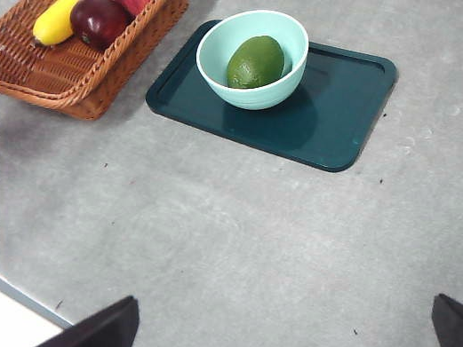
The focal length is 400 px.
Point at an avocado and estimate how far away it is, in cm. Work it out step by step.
Location: (256, 62)
Opposite edges: (228, 62), (283, 62)
Span in the image = 283 − 228 = 55 px
Real span ≈ 5.8 cm
Distance = focal length × real span / span in the image = 400 × 5.8 / 55 = 42.2 cm
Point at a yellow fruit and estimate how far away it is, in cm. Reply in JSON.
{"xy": [54, 23], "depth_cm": 50.8}
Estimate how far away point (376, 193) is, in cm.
39.4
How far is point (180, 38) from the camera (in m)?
0.537
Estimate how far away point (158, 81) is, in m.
0.496
